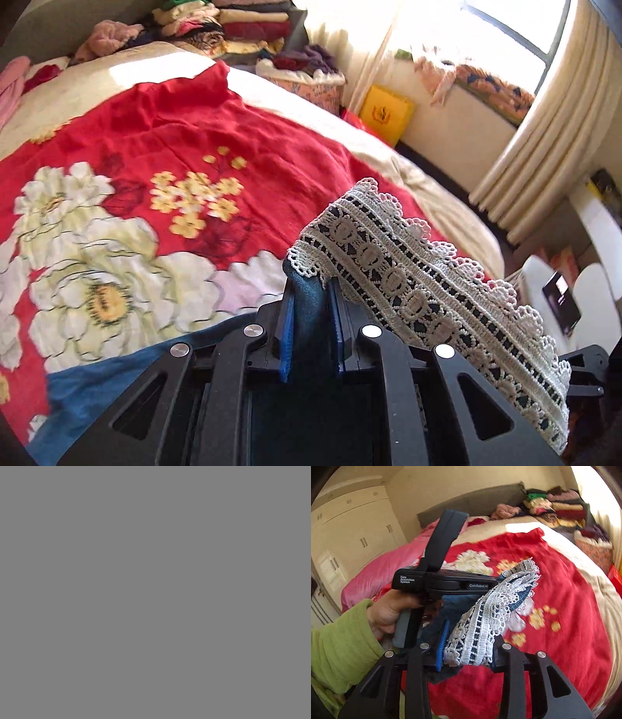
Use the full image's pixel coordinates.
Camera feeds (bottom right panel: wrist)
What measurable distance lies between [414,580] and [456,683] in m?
0.167

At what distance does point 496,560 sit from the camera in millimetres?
408

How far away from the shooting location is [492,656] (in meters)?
0.072

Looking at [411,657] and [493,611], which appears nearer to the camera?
[411,657]

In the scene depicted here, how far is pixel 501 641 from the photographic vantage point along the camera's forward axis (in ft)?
0.271

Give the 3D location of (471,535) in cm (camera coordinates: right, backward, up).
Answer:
(4.8, -96.6, 51.0)

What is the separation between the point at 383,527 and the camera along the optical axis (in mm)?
1924

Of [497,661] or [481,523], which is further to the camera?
[481,523]

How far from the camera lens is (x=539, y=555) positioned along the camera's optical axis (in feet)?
1.051

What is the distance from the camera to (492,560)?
41.5cm

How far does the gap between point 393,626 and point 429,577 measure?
0.102 m

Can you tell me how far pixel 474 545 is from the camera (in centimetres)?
52.7

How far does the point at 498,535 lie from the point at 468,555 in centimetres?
16.8

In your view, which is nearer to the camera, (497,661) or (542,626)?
(497,661)

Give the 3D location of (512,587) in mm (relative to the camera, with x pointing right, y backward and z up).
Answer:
(50, -120, 7)

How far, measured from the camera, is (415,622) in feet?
0.512
